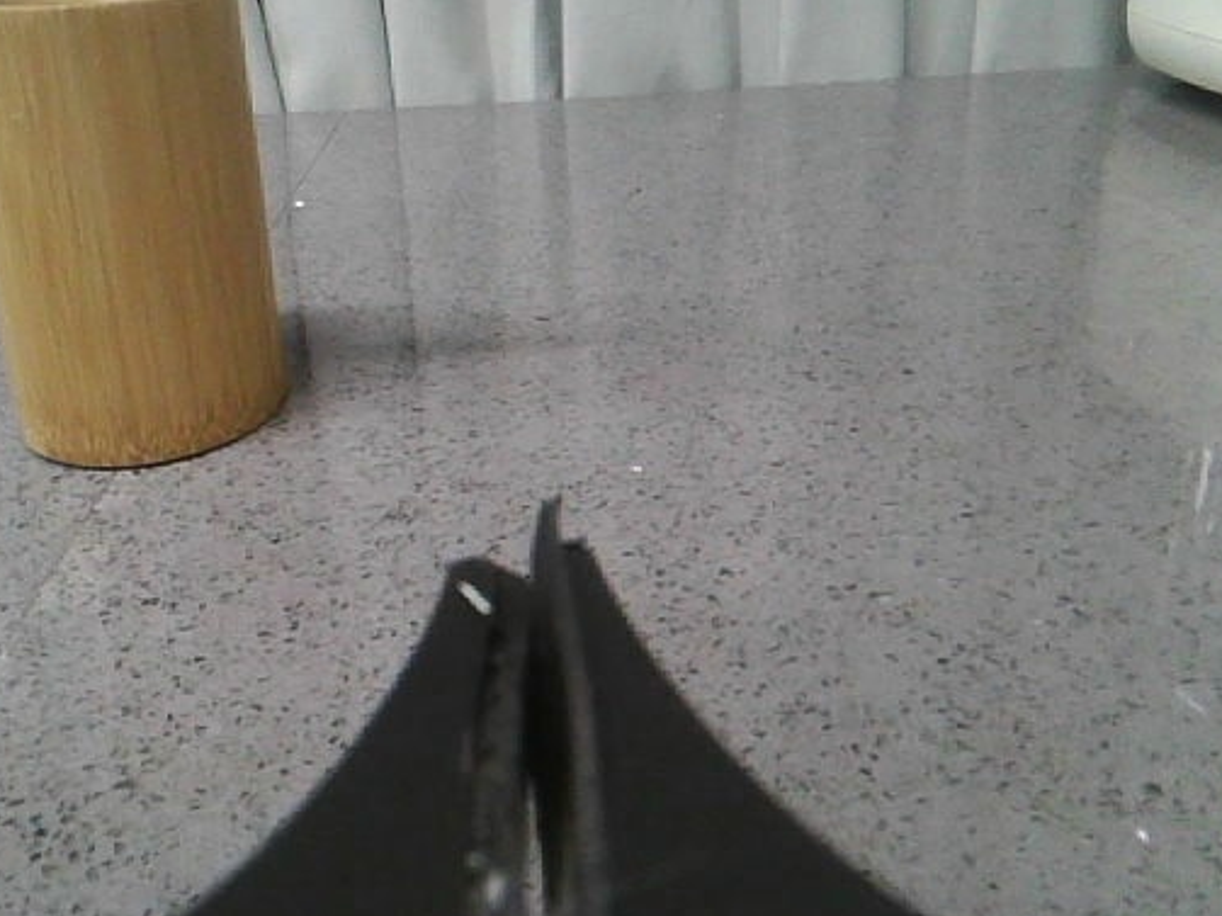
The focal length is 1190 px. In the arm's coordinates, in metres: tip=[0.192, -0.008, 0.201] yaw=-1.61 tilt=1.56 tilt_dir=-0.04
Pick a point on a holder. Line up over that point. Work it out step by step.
Holder: at (120, 212)
Spot straight below the gripper: below the picture
Gap right in the picture ~ -0.107 m
Gap up in the picture ~ 0.208 m
Picture right, in the arm's axes = (cos(yaw), sin(yaw)) = (cos(-1.61), sin(-1.61)) = (-0.039, -0.999)
Picture up, in the arm's axes = (-sin(yaw), cos(yaw)) = (0.999, -0.039)
Move = gap right * picture right + gap up * picture up = -0.107 * (-0.039, -0.999) + 0.208 * (0.999, -0.039) = (0.212, 0.099) m
Target = tip + move = (0.192, -0.008) + (0.212, 0.099) = (0.404, 0.091) m
Distance to move = sqrt(0.212**2 + 0.099**2) = 0.234 m
Lined up before the move (within 0.02 m)? 0.234 >= 0.02, so no
